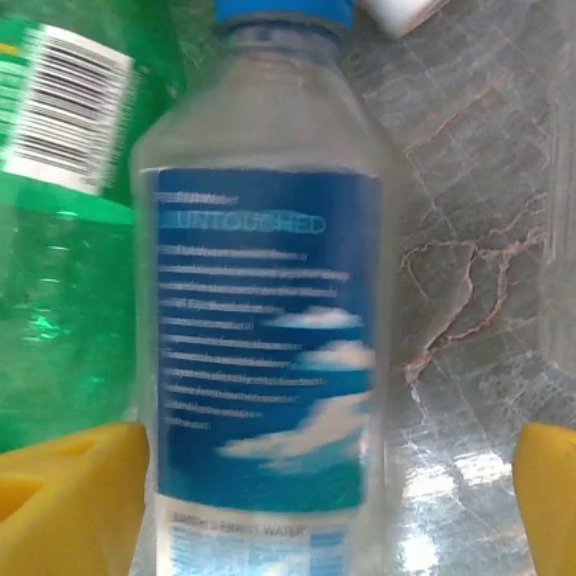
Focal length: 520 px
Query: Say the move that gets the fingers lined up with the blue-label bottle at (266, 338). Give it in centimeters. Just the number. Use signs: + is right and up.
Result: [-1.1, 2.2]
